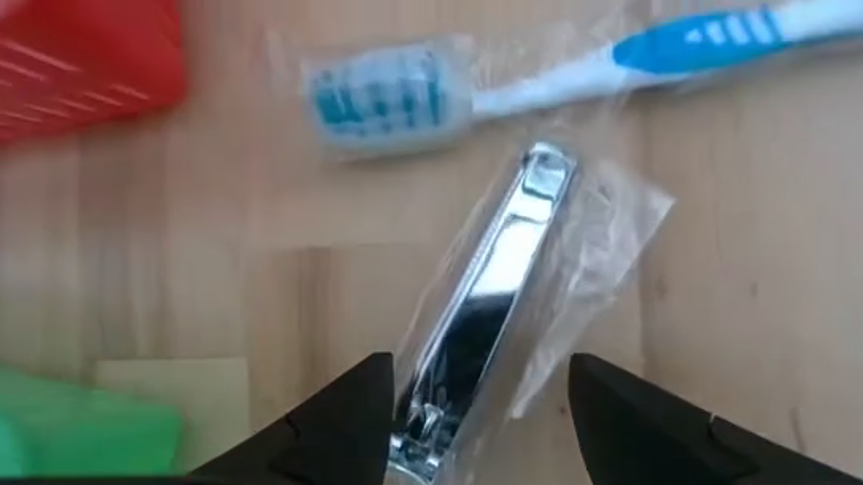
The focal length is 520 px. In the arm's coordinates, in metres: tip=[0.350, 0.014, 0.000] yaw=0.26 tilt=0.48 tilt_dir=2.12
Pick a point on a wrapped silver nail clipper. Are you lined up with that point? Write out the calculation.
Wrapped silver nail clipper: at (480, 310)
Going straight down, the gripper lands at: (486, 379)
Offset right in the picture ≈ 0.000 m
Offset up in the picture ≈ 0.015 m
Picture right, in the arm's axes = (cos(yaw), sin(yaw)) = (cos(0.26), sin(0.26)) = (0.966, 0.257)
Picture up, in the arm's axes = (-sin(yaw), cos(yaw)) = (-0.257, 0.966)
Move = offset right · picture right + offset up · picture up = 0.000 · (0.966, 0.257) + 0.015 · (-0.257, 0.966) = (-0.004, 0.014) m
Target = tip + move = (0.350, 0.014) + (-0.004, 0.014) = (0.346, 0.028) m
Distance to move = √((-0.004)² + 0.014²) = 0.015 m
Lined up (within 0.02 m)? 0.015 < 0.02, so yes
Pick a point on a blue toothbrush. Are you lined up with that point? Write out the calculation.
Blue toothbrush: at (593, 72)
Going straight down, the gripper lands at: (486, 379)
Offset right in the picture ≈ 0.025 m
Offset up in the picture ≈ 0.068 m
Picture right, in the arm's axes = (cos(yaw), sin(yaw)) = (cos(0.26), sin(0.26)) = (0.966, 0.257)
Picture up, in the arm's axes = (-sin(yaw), cos(yaw)) = (-0.257, 0.966)
Move = offset right · picture right + offset up · picture up = 0.025 · (0.966, 0.257) + 0.068 · (-0.257, 0.966) = (0.007, 0.072) m
Target = tip + move = (0.350, 0.014) + (0.007, 0.072) = (0.357, 0.086) m
Distance to move = √(0.007² + 0.072²) = 0.072 m
Lined up (within 0.02 m)? 0.072 ≥ 0.02, so no
